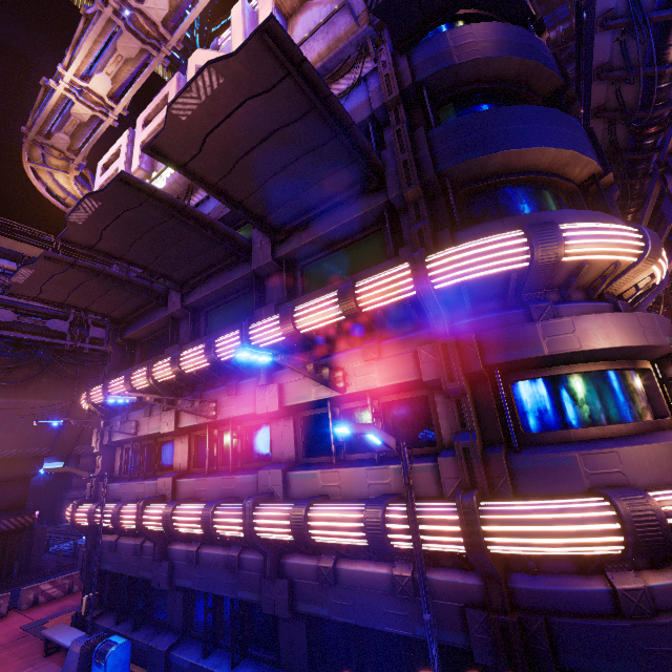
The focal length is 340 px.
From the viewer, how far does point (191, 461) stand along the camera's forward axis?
11.9 m

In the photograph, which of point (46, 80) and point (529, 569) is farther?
point (46, 80)

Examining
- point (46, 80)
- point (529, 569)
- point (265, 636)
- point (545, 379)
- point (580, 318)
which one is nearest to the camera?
point (529, 569)

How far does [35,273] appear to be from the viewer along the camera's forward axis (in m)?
11.7

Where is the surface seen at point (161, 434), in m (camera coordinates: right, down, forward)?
(-6.64, 3.73, 12.77)

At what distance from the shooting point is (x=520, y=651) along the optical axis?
5.14 meters

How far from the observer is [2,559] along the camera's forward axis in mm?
21516

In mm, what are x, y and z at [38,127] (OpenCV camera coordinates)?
(-15988, -11195, 18047)

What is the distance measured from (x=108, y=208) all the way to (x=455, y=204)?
906 cm

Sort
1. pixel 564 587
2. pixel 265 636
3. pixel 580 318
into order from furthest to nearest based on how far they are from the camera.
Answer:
1. pixel 265 636
2. pixel 580 318
3. pixel 564 587

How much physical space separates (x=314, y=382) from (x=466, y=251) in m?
4.81

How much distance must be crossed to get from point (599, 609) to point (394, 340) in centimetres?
553

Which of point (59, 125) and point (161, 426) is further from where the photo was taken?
point (59, 125)

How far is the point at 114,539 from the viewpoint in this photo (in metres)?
12.6

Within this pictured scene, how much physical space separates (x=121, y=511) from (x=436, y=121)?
15.5m

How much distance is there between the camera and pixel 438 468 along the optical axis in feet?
21.8

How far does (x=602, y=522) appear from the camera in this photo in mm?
4797

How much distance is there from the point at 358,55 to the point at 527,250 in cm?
777

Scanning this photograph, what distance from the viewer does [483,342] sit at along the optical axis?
6633 mm

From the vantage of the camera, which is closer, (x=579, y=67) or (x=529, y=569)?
(x=529, y=569)

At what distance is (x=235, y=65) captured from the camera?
612 cm

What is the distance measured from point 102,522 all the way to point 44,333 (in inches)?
634

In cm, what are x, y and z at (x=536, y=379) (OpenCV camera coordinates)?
(404, 88, 679)
